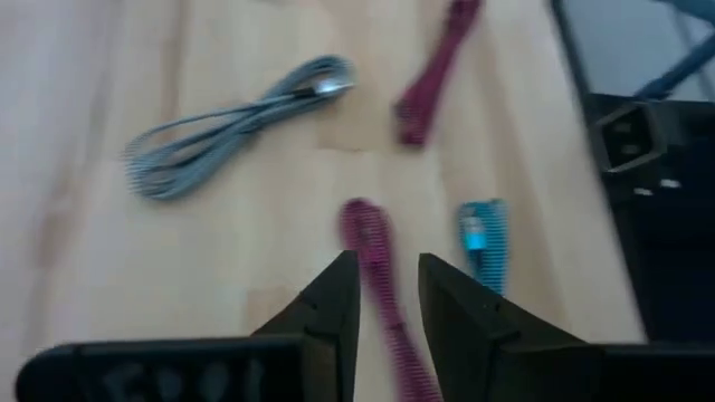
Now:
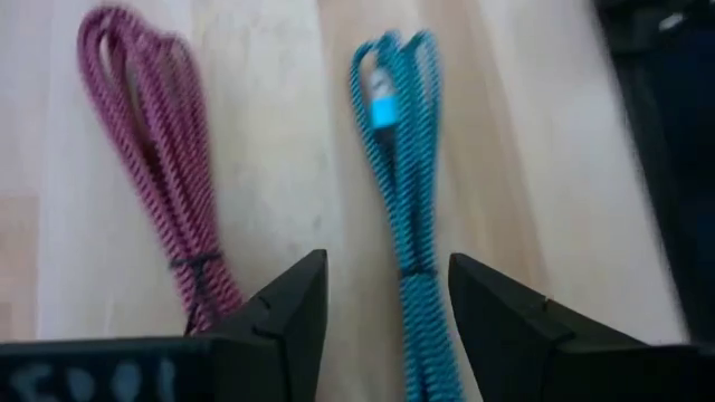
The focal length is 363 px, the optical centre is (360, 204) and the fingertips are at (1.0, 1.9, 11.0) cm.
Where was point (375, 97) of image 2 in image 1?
[469, 232]
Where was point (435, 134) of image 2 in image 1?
[507, 258]
